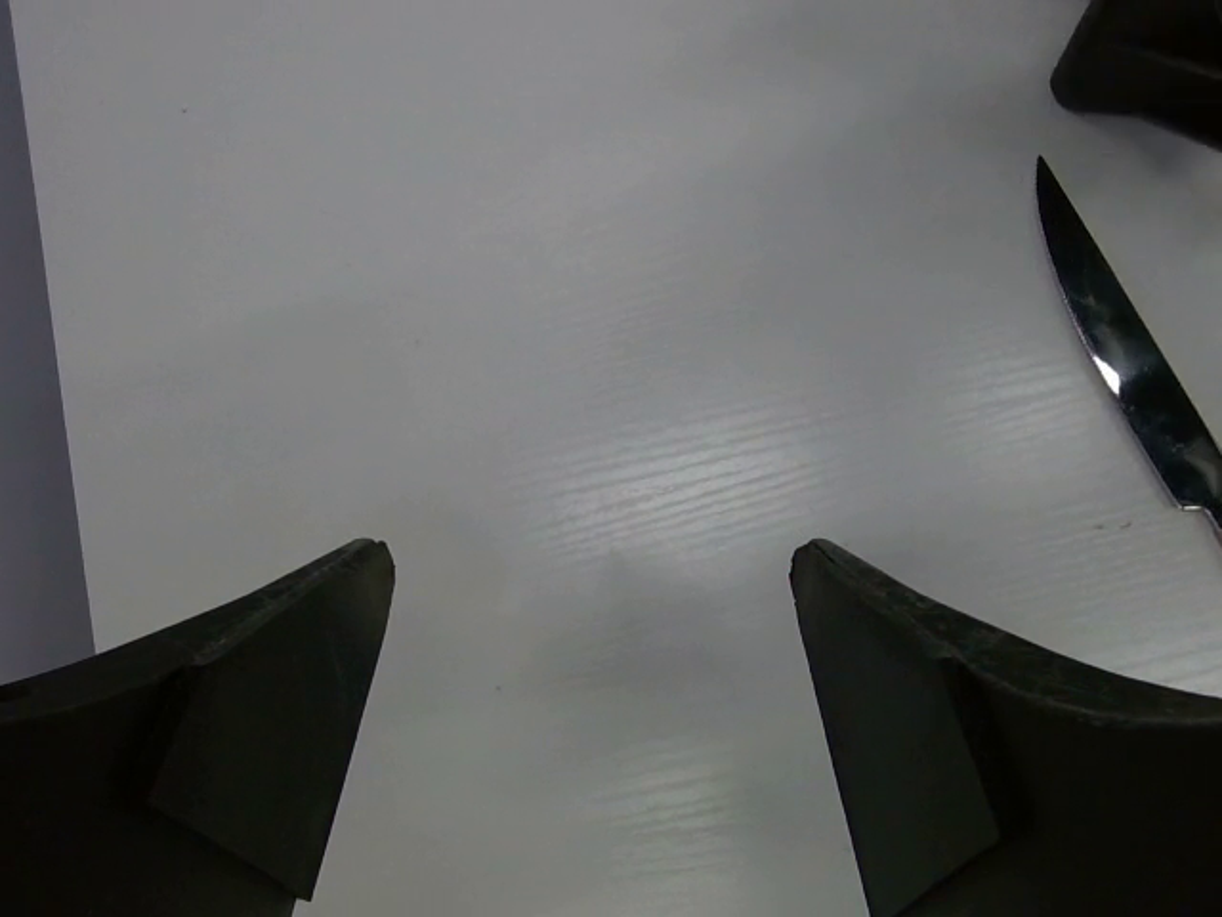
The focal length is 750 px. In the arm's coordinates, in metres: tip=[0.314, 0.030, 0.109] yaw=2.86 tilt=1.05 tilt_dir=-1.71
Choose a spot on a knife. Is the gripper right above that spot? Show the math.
Knife: at (1169, 428)
Spot straight below the gripper: (669, 559)
Error right in the picture ≈ 0.147 m
Error up in the picture ≈ 0.036 m
Picture right, in the arm's axes = (cos(yaw), sin(yaw)) = (cos(2.86), sin(2.86)) = (-0.961, 0.278)
Picture up, in the arm's axes = (-sin(yaw), cos(yaw)) = (-0.278, -0.961)
Move = error right * picture right + error up * picture up = 0.147 * (-0.961, 0.278) + 0.036 * (-0.278, -0.961) = (-0.151, 0.006) m
Goal = tip + move = (0.314, 0.030) + (-0.151, 0.006) = (0.163, 0.036) m
Distance to move = sqrt((-0.151)^2 + 0.006^2) = 0.151 m
Lined up (within 0.02 m)? 0.151 >= 0.02, so no
